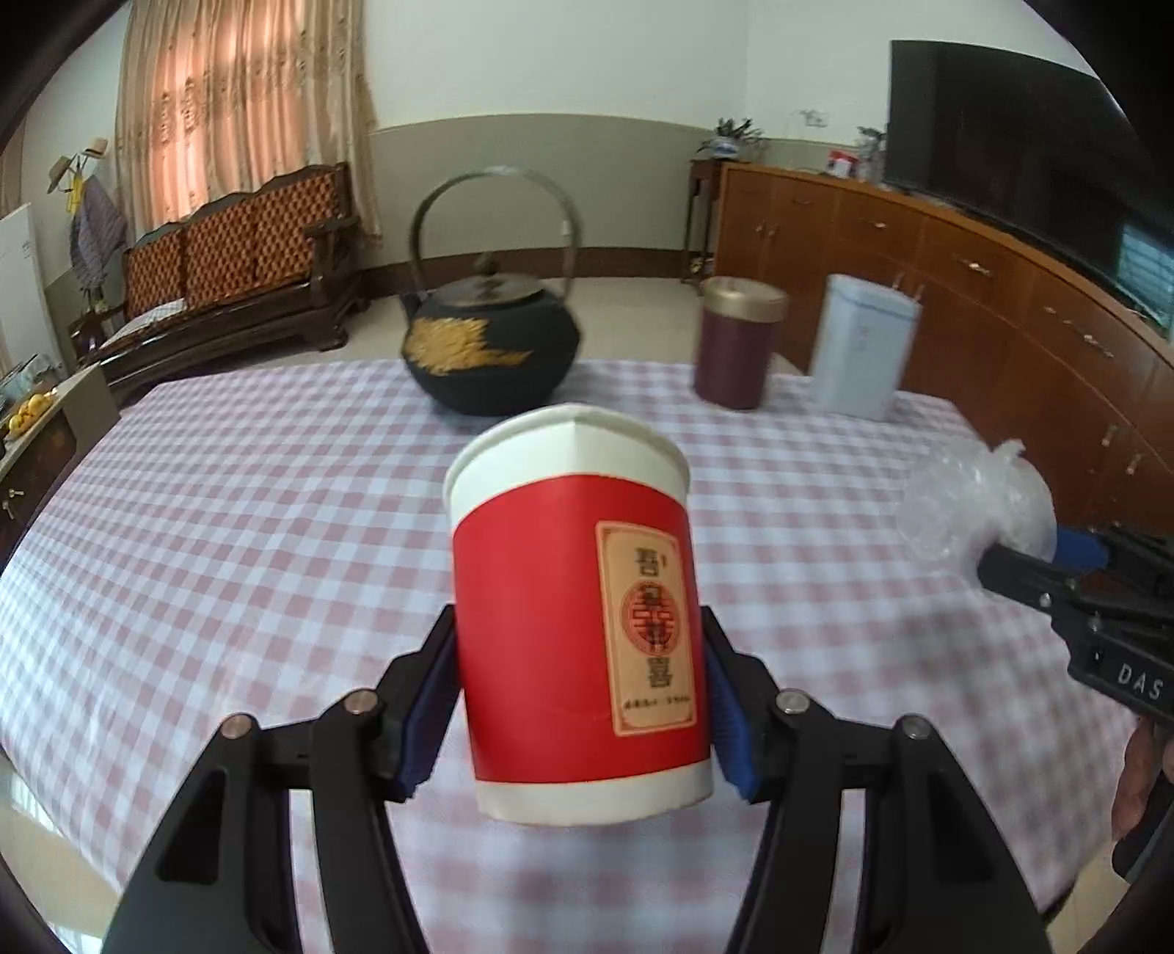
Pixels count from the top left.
<question>If a lamp at the camera lit two equally pale objects, which would get more light, the red paper cup or the black kettle?</question>
<answer>the red paper cup</answer>
<question>If the rule is 'grab the red paper cup unless it is farther from the camera than the black kettle', should the red paper cup be grabbed?</question>
<answer>yes</answer>
